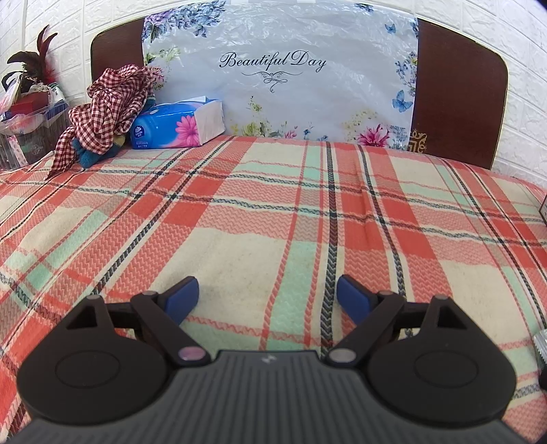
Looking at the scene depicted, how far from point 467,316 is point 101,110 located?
0.426 metres

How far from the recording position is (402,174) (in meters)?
0.288

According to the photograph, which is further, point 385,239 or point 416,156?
point 416,156

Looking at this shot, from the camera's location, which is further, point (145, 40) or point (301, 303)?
point (145, 40)

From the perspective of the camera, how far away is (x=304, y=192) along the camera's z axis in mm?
245

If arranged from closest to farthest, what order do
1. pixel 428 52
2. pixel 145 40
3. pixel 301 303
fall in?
pixel 301 303
pixel 428 52
pixel 145 40

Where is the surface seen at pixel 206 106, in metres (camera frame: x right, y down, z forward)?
(-0.090, -0.170, 0.349)

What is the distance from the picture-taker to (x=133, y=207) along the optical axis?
0.220m

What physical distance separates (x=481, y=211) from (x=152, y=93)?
1.781 ft

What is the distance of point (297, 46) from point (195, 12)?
18.7 centimetres

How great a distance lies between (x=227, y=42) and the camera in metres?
0.337

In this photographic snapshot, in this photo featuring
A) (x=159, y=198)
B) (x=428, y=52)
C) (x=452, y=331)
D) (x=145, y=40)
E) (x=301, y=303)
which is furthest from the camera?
(x=145, y=40)

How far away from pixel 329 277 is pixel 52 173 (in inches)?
16.30

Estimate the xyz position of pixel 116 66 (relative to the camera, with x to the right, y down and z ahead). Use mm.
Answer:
(-300, -308, 377)

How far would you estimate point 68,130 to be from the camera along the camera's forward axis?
287mm

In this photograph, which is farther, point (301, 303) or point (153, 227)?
point (153, 227)

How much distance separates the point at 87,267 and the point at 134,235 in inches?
1.93

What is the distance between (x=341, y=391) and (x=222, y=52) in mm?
443

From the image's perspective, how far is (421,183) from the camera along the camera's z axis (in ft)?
0.889

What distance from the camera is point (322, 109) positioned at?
1.235ft

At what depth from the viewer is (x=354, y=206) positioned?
22.7cm

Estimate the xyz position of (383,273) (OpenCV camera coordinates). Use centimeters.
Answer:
(8.0, 3.6, 15.9)

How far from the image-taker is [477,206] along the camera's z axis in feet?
0.772
